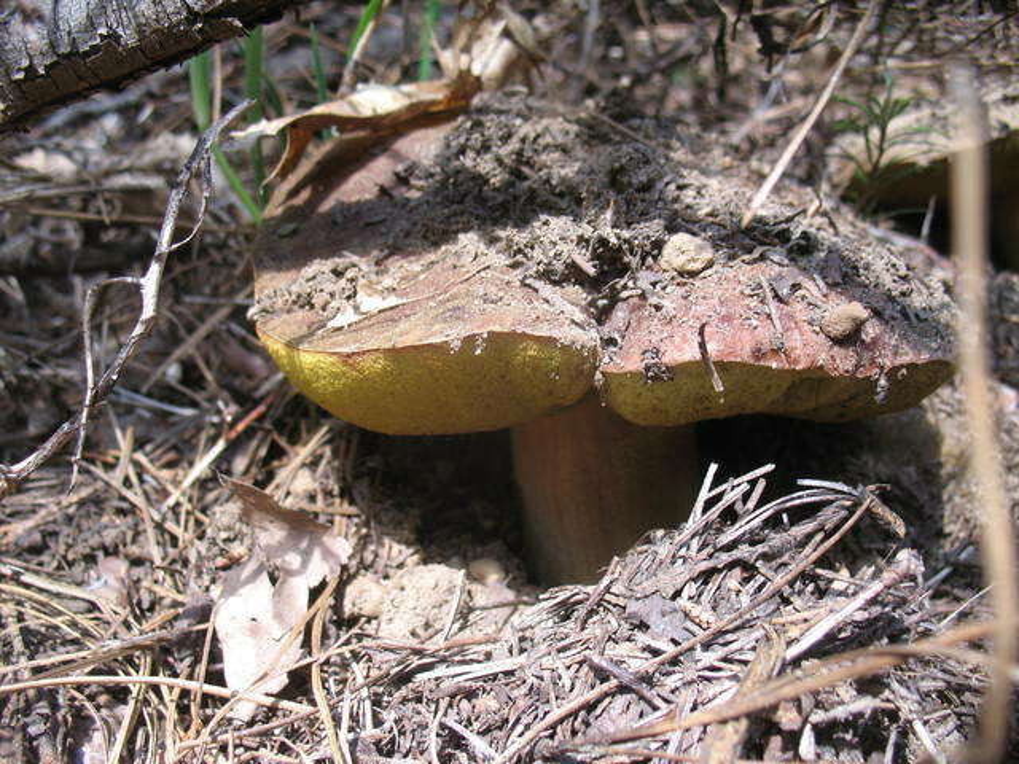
- closer to camera (the mushroom @ (550, 346) vs the curled dry leaf @ (269, 602)): The mushroom
- the mushroom @ (550, 346) length: 13 cm
- the dry leaf @ (366, 113) distance from lens: 24 cm
